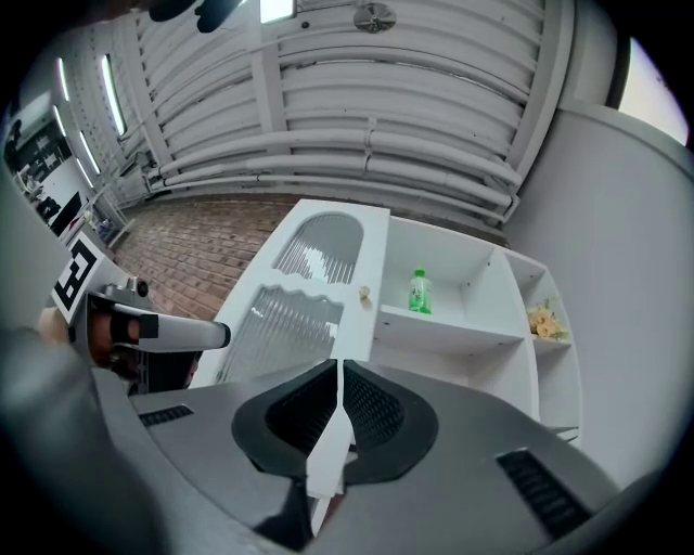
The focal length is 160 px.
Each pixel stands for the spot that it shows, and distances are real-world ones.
**Question:** Tell me the distance between pixel (232, 235) and pixel (342, 213). No need to be exact. Tell me briefly.
**Answer:** roughly 81 cm

**Question:** Calculate the distance from pixel (286, 285) to the knob located at (363, 294). No need to be exact. Tell me briefly.
**Answer:** About 15 cm.

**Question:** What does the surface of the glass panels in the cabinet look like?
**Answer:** The glass is ribbed, with narrow parallel ridges.

**Question:** How far away does pixel (277, 337) sit from the point where this was shot? No need to be exact. Tell me briefly.
**Answer:** Approximately 27 cm.

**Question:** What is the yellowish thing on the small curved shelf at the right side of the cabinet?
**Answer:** It looks like a small bunch of dried or artificial flowers.

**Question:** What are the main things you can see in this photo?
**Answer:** A white cabinet with an open shelf, a green bottle, some dried-looking flowers, a brick wall, white pipes and the gripper's jaws.

**Question:** Of pixel (230, 288) and the knob located at (363, 294), which one is farther from the camera? Tell me briefly.
**Answer:** pixel (230, 288)

